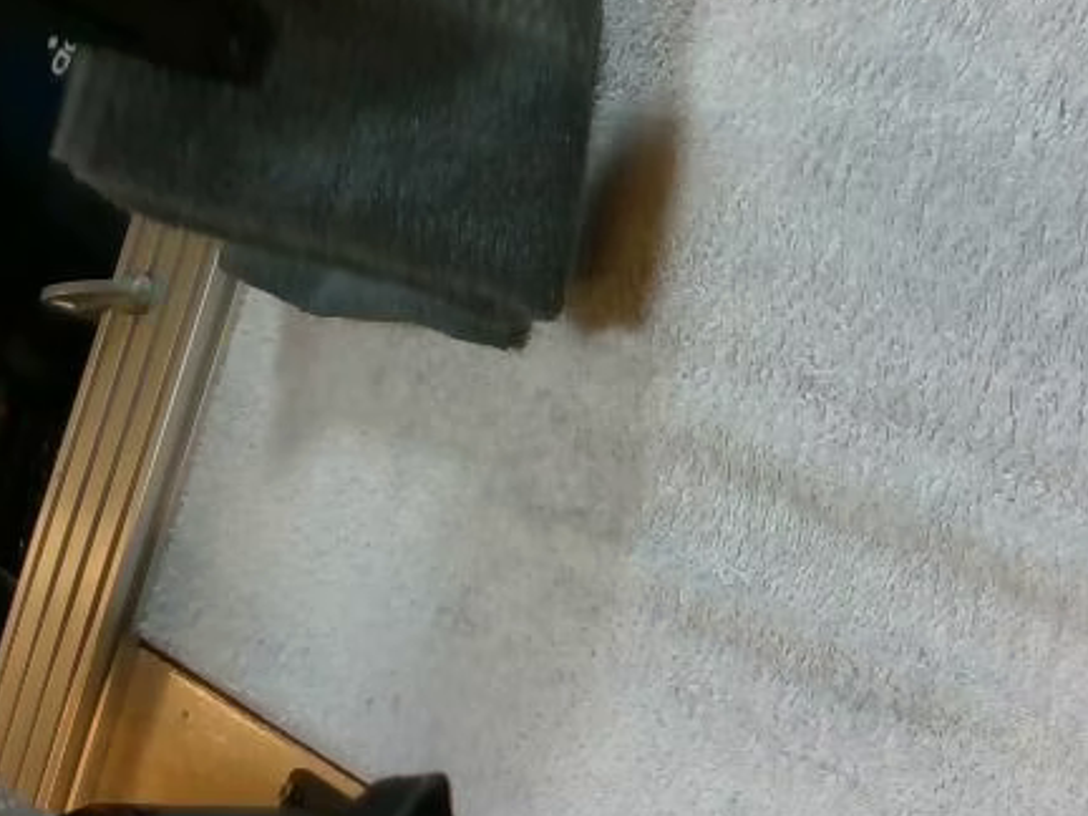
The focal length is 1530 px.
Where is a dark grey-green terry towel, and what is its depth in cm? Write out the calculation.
Location: (396, 180)
Edge pixels: (80, 67), (588, 128)
Apparent size = √((588 - 80)² + (128 - 67)²) = 512 px
Actual size ≈ 14.6 cm
Distance = focal length · actual size / apparent size = 1530 · 14.6 / 512 = 43.6 cm
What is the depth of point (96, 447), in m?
0.718
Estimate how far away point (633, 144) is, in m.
0.528
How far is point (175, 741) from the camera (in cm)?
64.4
